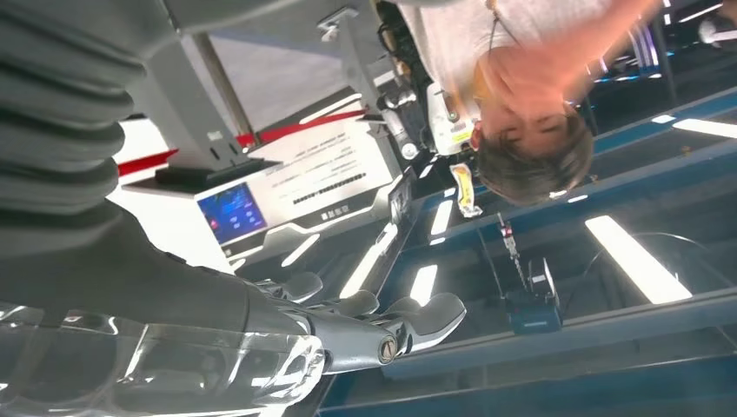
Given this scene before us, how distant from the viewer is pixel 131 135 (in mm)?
3375

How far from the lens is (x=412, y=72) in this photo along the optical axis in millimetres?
2031

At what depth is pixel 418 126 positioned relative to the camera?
2.105 meters
